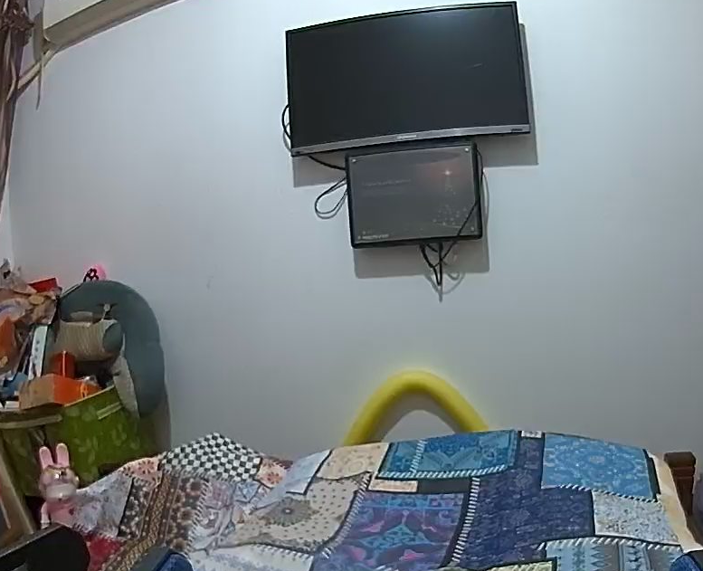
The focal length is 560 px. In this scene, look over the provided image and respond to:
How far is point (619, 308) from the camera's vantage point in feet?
5.192

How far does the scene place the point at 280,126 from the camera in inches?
71.53

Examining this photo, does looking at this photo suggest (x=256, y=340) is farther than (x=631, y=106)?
Yes

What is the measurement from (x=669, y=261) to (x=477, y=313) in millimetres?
636

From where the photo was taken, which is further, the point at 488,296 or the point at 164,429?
the point at 164,429

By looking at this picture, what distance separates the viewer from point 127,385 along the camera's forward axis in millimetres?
1790

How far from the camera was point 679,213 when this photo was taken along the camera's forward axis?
1.515m

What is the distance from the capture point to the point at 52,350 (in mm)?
1794

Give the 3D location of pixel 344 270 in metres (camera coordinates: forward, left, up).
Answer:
(1.794, 0.024, 0.050)

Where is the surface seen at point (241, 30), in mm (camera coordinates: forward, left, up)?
(1836, 410, 923)

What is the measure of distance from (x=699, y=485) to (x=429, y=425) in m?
0.899

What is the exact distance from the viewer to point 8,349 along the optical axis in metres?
1.725

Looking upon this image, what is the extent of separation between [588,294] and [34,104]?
7.652 ft

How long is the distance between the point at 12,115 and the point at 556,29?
217.1 cm

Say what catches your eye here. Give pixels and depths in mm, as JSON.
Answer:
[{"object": "TV", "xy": [407, 78], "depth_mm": 1630}, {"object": "bed", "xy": [491, 517], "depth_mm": 791}]

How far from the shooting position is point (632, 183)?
5.078ft

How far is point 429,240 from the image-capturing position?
1653mm

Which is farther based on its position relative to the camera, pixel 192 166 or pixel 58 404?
pixel 192 166
